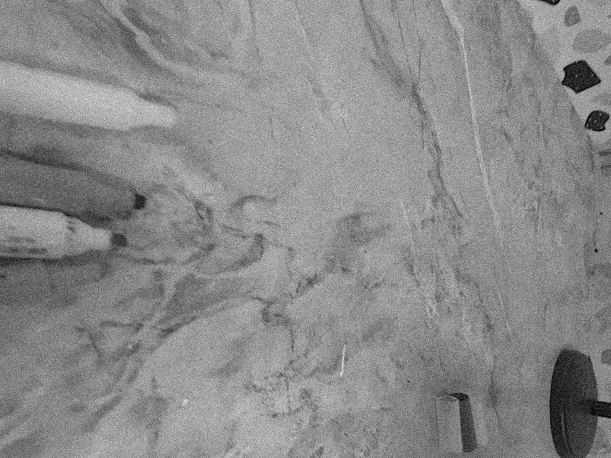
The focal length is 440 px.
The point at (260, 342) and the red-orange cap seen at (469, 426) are 20.7 cm apart.
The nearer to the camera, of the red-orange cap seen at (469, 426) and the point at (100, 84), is the point at (100, 84).
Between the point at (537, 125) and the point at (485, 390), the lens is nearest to the point at (485, 390).
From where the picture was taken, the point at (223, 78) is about 21.7 cm away.
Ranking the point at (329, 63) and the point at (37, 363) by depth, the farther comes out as the point at (329, 63).
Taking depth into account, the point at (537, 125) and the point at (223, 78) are 43.3 cm apart.
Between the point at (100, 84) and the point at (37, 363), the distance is 9.7 cm.
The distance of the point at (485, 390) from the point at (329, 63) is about 28.8 cm.
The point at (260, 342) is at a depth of 21.9 cm.
